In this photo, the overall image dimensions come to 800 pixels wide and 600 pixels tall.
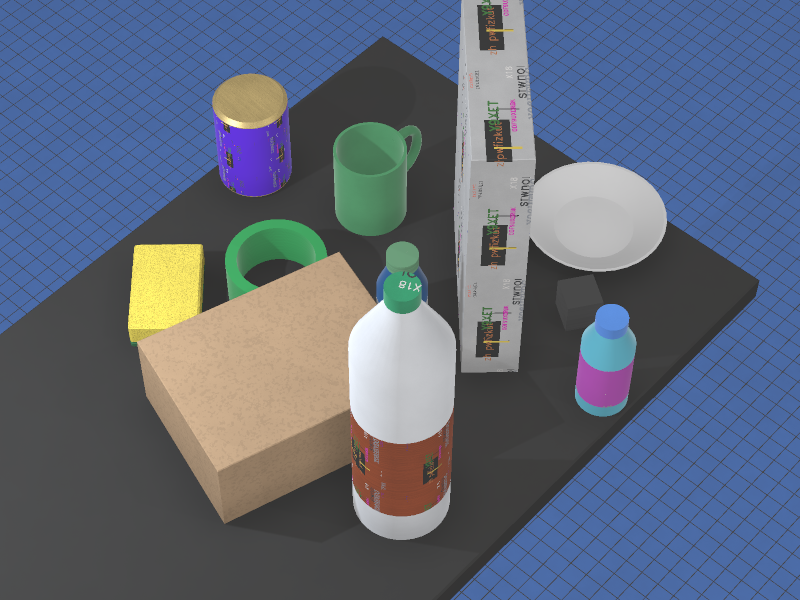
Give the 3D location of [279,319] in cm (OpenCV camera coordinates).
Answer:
(-11.0, 1.8, 180.8)

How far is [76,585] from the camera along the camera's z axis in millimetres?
1739

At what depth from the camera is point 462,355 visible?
1.857 meters

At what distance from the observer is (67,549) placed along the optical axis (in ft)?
5.777

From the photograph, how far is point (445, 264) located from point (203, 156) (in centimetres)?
140.3

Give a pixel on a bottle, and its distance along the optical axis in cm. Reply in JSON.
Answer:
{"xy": [401, 412], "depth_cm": 160.8}

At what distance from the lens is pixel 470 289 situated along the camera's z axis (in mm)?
1777

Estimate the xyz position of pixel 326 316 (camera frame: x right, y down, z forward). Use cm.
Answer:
(-6.7, 1.5, 181.0)

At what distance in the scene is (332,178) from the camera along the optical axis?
6.653 ft

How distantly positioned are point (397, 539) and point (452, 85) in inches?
22.09

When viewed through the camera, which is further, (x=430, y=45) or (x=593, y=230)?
(x=430, y=45)

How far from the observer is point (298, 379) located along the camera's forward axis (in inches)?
69.57

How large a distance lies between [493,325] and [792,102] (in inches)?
66.89

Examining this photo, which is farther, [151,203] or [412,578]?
[151,203]

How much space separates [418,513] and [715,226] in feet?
5.188

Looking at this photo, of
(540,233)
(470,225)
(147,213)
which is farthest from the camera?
(147,213)

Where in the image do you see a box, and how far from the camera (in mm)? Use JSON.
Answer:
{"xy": [492, 183], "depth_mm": 1663}

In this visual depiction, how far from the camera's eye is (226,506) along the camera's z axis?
1757 millimetres

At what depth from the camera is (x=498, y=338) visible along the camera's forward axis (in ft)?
6.025
